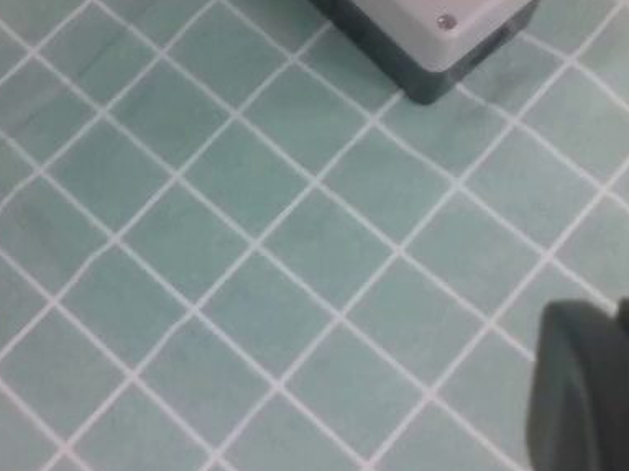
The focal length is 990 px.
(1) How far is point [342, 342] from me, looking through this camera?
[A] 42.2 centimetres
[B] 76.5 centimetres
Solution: [A] 42.2 centimetres
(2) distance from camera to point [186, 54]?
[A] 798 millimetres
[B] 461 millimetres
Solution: [B] 461 millimetres
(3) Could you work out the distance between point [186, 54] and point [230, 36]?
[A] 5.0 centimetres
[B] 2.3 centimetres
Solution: [B] 2.3 centimetres
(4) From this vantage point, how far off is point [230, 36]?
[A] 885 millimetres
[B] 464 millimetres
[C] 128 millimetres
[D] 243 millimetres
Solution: [B] 464 millimetres
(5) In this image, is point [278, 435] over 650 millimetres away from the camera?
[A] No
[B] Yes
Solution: [A] No
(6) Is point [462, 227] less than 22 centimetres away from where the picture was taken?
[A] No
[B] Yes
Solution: [A] No
